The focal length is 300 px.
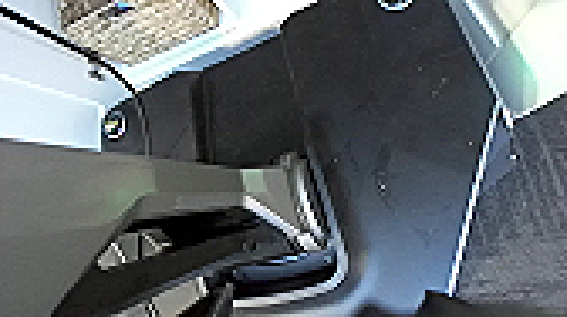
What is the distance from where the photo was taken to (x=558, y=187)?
0.55 meters

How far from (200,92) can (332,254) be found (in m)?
0.38

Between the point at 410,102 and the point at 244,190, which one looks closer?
the point at 244,190

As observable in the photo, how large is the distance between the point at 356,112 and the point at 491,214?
1.314ft

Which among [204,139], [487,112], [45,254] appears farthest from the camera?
[204,139]

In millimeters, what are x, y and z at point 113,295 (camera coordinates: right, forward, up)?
(-74, 134, -61)

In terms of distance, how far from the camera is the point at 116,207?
0.14 m

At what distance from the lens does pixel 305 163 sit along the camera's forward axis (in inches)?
14.75

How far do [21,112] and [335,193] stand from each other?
2.072 ft

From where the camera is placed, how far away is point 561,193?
1.805 ft

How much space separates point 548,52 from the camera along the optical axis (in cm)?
37.7

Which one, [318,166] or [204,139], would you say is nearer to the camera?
[318,166]

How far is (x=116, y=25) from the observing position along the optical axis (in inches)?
26.03

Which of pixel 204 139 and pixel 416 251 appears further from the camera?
pixel 204 139

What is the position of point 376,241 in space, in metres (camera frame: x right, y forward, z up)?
(0.128, 0.374, -0.102)

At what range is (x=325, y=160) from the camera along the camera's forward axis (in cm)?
41.9

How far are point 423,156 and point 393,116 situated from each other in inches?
2.63

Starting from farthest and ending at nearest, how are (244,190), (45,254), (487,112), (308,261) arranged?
(308,261)
(487,112)
(244,190)
(45,254)

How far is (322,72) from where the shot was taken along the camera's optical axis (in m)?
0.45

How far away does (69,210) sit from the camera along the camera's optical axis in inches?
4.63

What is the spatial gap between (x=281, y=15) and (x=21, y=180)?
723 mm

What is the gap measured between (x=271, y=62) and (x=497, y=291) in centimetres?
62.4

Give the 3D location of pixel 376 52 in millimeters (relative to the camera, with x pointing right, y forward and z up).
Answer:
(145, 423, 157)
